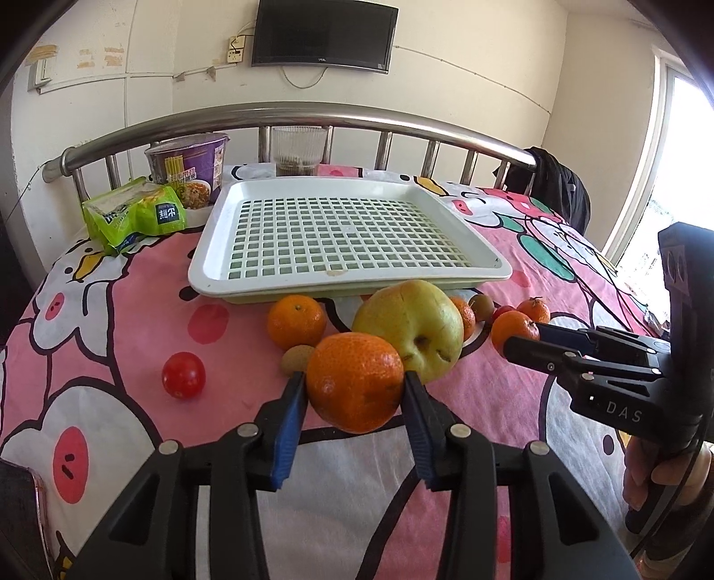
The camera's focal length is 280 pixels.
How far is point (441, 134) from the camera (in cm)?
56.9
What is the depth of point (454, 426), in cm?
7.8
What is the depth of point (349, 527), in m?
0.11
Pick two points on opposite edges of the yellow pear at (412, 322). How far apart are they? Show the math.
Actual size ≈ 6.4 cm
Opposite edges: (374, 293), (458, 357)
Apparent size = √((458 - 374)² + (357 - 293)²) = 106 px
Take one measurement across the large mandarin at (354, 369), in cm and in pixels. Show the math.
Actual size ≈ 4.4 cm
Opposite edges: (348, 432), (359, 333)
Apparent size = √((359 - 348)² + (432 - 333)²) = 100 px
